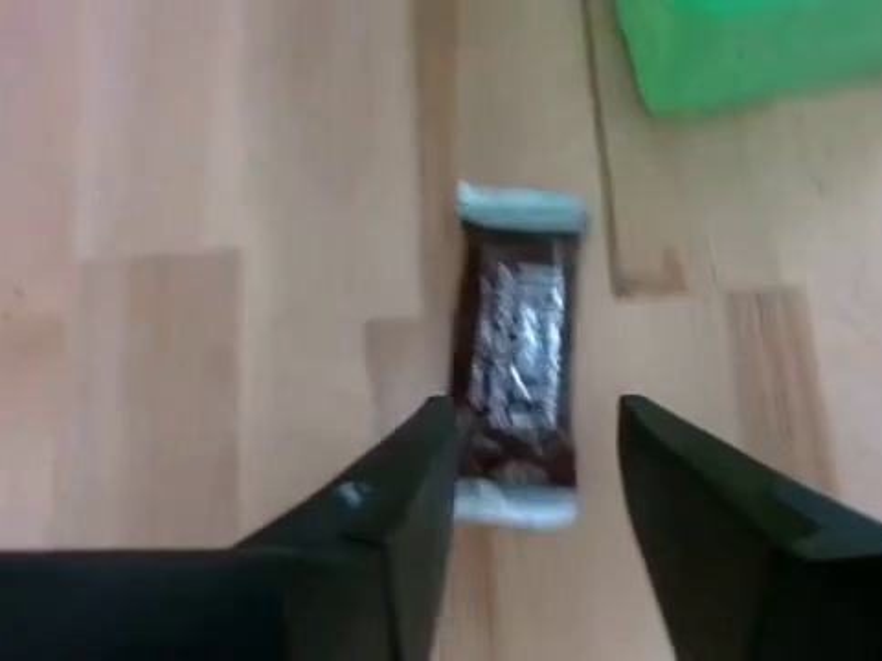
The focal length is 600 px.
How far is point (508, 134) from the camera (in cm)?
14.7
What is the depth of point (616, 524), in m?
0.128
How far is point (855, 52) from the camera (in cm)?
12.3
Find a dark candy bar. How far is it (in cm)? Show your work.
Pixel: (515, 384)
Opposite edges: (511, 523), (522, 187)
Size in pixels = √((522 - 511)² + (523 - 187)²) = 336 px
Actual size ≈ 7.7 cm
Depth = focal length × actual size / size in pixels = 600 × 7.7 / 336 = 13.8 cm
